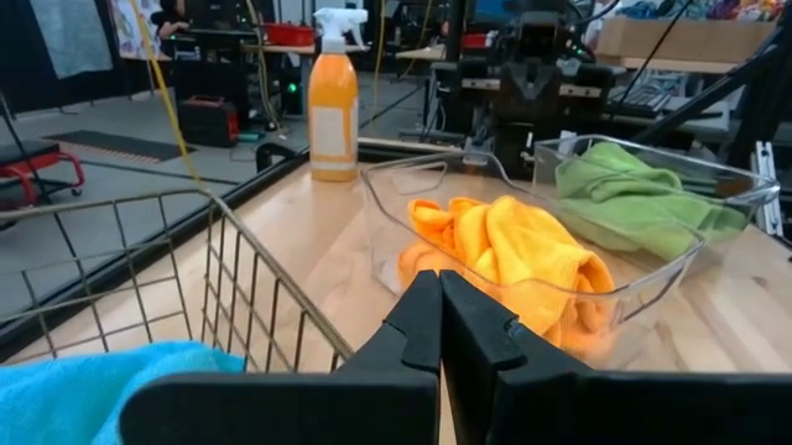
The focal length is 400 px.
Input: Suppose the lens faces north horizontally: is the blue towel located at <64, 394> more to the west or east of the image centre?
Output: west
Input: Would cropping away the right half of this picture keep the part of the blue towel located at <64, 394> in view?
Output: yes
